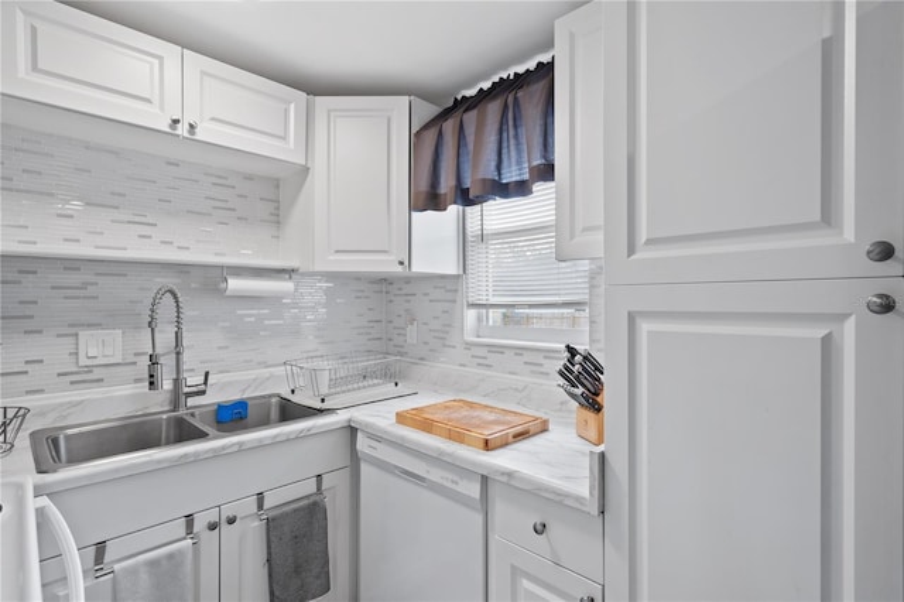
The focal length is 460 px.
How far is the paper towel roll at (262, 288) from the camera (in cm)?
206.1
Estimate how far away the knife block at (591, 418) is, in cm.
152.6
